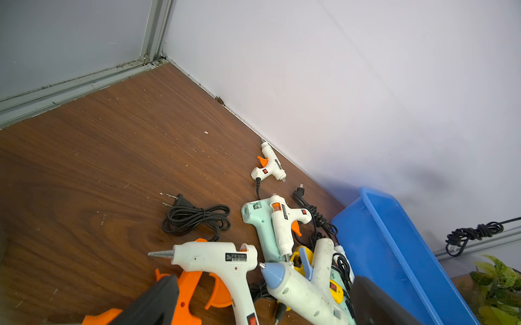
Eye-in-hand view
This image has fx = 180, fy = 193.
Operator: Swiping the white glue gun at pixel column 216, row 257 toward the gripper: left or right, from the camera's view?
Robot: Right
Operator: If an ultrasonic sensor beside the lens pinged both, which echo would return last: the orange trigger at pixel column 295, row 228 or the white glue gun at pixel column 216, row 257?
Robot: The orange trigger
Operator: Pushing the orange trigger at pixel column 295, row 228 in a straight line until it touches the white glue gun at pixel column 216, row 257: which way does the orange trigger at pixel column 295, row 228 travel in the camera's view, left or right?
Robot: Left
